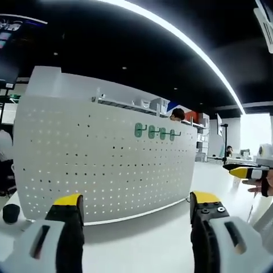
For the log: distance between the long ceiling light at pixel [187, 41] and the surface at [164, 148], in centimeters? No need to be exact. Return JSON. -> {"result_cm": 186}
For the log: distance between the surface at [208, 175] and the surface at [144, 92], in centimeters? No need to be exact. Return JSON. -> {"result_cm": 297}
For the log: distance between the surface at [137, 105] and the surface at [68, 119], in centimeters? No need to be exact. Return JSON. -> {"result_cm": 283}
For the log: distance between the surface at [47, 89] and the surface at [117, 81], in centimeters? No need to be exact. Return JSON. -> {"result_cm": 181}
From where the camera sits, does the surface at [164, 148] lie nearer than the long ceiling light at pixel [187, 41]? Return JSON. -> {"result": true}
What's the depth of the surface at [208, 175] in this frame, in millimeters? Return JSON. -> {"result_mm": 1026}
